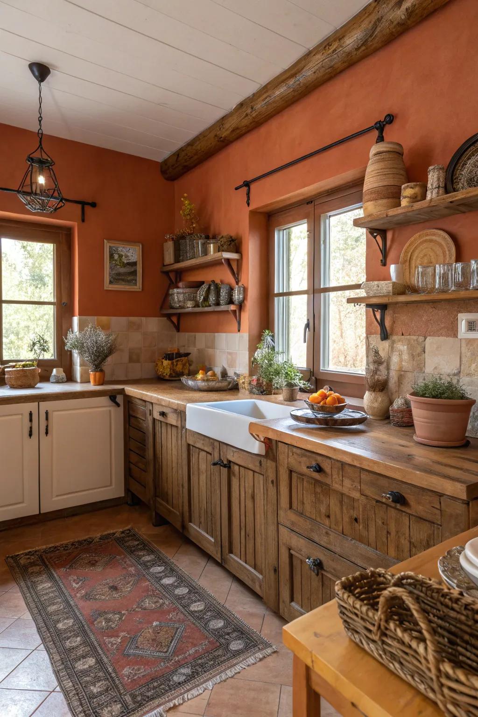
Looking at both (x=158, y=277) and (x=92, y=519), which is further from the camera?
(x=158, y=277)

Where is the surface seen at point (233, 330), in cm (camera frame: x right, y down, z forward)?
(-4, -21, 345)

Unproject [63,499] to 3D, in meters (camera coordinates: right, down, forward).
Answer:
(-1.23, 0.99, 3.22)

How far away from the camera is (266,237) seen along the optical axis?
3297mm

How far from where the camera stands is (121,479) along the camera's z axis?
3.46 metres

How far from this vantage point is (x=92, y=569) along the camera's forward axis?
2.53 metres

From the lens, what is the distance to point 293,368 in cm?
278

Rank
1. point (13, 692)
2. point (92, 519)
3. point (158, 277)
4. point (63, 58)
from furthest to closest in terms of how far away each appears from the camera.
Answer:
point (158, 277), point (92, 519), point (63, 58), point (13, 692)

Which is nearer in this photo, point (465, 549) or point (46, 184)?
point (465, 549)

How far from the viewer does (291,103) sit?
278 cm

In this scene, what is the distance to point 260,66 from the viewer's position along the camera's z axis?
104 inches

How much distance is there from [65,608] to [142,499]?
3.75 feet

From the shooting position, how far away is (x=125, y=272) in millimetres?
3986

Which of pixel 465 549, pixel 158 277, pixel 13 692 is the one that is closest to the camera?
pixel 465 549

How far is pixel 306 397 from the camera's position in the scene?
278cm

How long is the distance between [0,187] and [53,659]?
3.07 meters

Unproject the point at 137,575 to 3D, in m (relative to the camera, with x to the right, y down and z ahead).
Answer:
(-0.54, 1.16, 2.46)

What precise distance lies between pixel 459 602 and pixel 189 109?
11.0ft

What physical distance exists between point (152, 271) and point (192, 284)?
598mm

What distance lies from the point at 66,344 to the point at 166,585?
213 cm

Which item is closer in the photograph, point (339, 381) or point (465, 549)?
point (465, 549)

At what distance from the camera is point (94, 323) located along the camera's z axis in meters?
3.83

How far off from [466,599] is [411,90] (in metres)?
2.18
